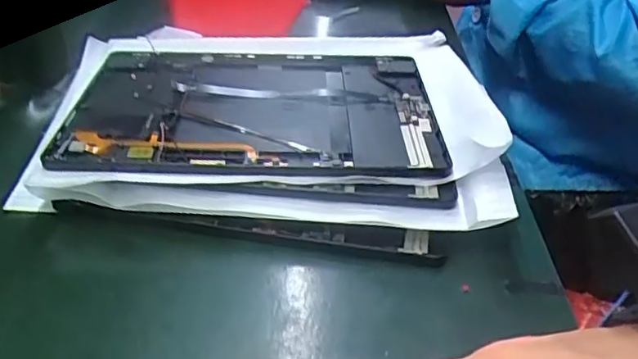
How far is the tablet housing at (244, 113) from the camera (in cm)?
38.5
